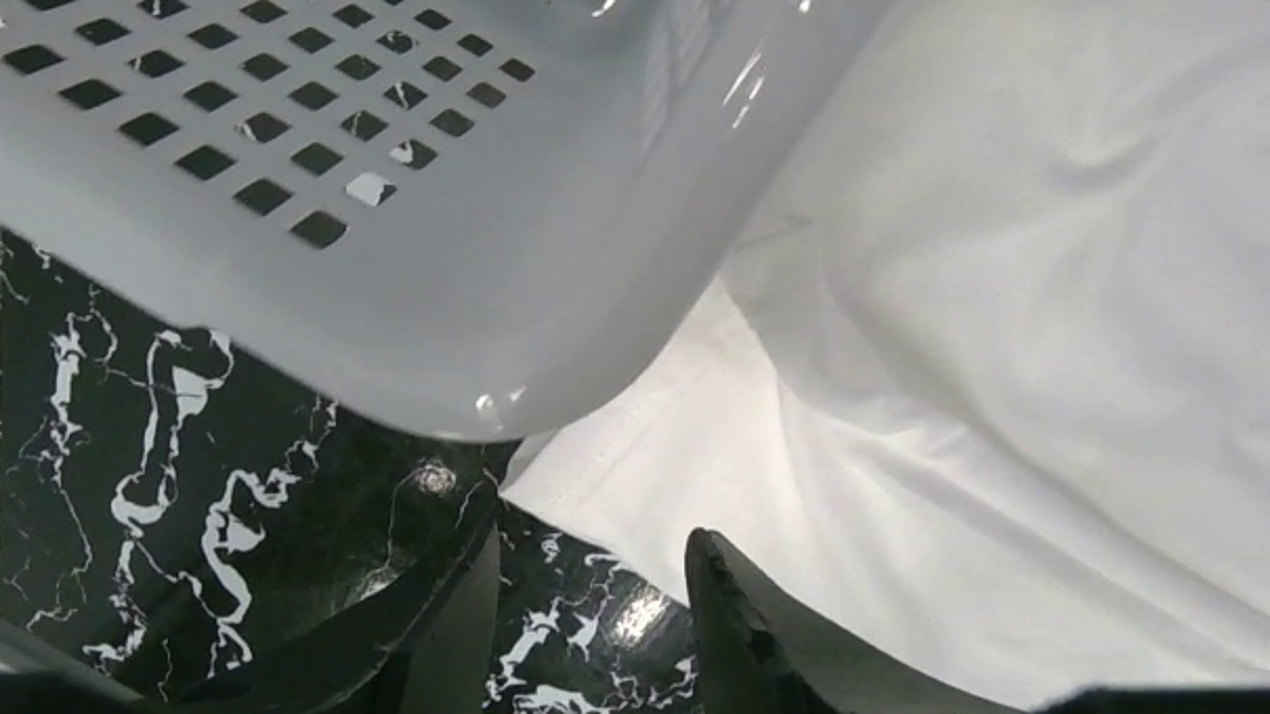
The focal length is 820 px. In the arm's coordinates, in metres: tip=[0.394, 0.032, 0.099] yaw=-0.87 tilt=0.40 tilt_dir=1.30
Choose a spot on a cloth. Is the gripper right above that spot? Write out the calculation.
Cloth: pixel (964, 391)
Where the gripper would land: (671, 351)
Error right in the image: about 0.074 m
Error up in the image: about 0.001 m
Image right, in the arm's axes = (cos(yaw), sin(yaw)) = (cos(-0.87), sin(-0.87)) = (0.645, -0.764)
Image up, in the arm's axes = (-sin(yaw), cos(yaw)) = (0.764, 0.645)
Move = error right * image right + error up * image up = 0.074 * (0.645, -0.764) + 0.001 * (0.764, 0.645) = (0.048, -0.056) m
New position = tip + move = (0.394, 0.032) + (0.048, -0.056) = (0.442, -0.024) m
Distance to move = sqrt(0.048^2 + (-0.056)^2) = 0.074 m
Lined up (within 0.02 m)? 0.074 >= 0.02, so no
